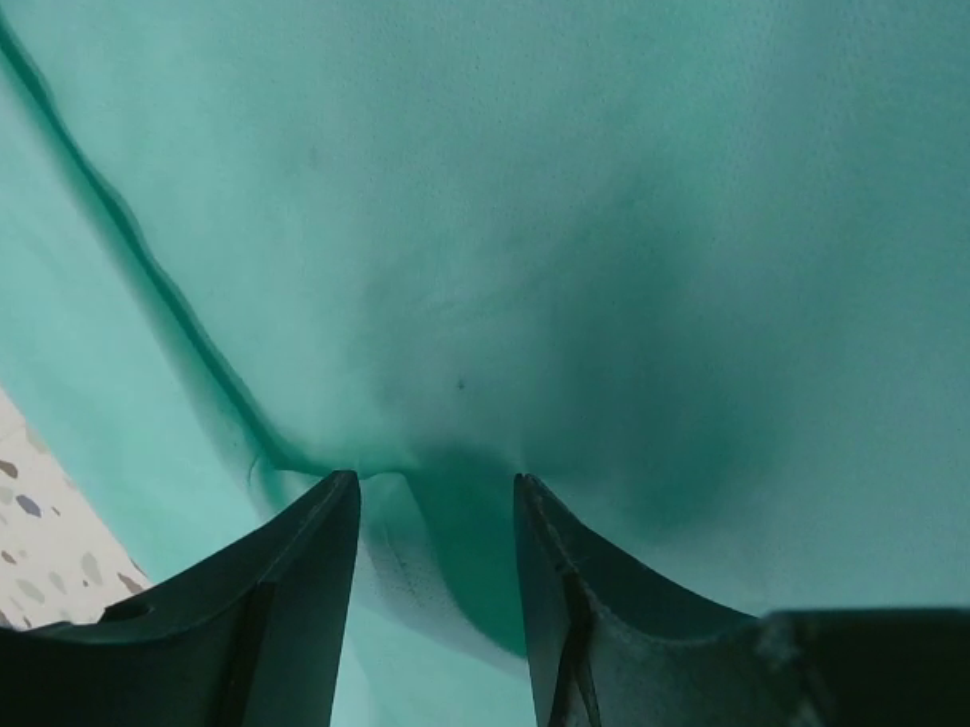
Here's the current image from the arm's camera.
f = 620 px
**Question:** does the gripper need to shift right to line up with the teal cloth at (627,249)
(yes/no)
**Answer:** yes

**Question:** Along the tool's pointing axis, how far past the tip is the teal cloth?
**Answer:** 2.2 cm

